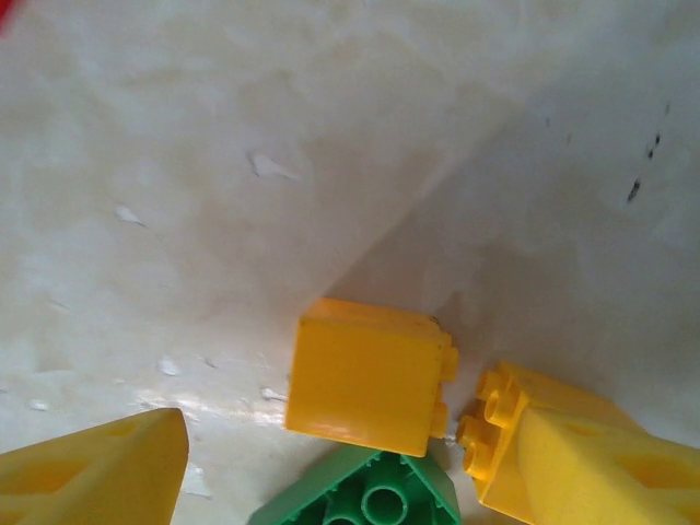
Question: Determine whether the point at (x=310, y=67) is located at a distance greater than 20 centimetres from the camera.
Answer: No.

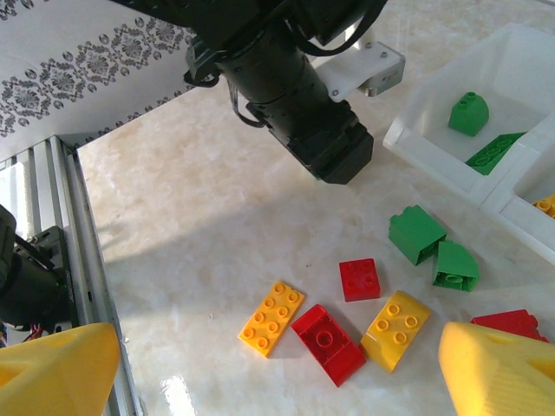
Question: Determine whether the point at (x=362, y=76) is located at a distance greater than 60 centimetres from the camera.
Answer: No.

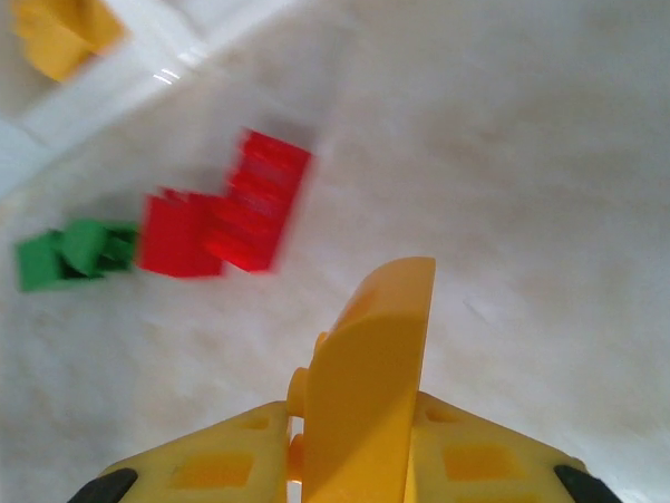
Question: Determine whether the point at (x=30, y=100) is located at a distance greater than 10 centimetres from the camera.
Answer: Yes.

